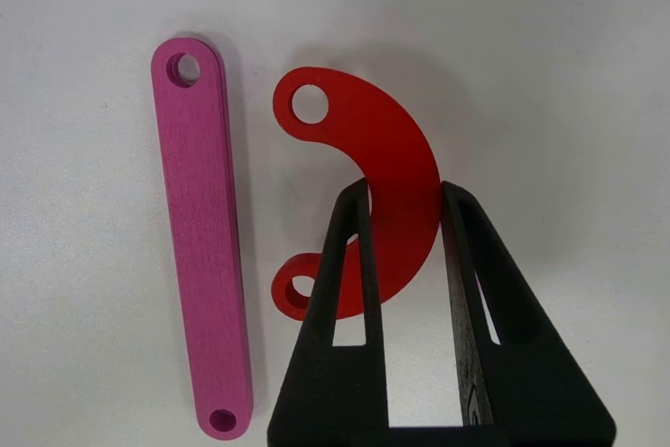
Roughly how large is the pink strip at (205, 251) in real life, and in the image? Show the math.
True size ≈ 12.8 cm
Edge pixels: (184, 37), (225, 440)
Size in pixels = √((225 - 184)² + (440 - 37)²) = 405 px
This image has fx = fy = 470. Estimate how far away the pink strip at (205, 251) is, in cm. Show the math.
Depth = focal length · true size / size in pixels = 470 · 12.8 / 405 = 14.9 cm
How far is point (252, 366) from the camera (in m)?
0.159
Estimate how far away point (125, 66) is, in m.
0.132
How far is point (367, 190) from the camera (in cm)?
12.2
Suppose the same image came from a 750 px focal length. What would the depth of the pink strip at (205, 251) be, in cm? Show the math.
Depth = focal length · true size / size in pixels = 750 · 12.8 / 405 = 23.7 cm
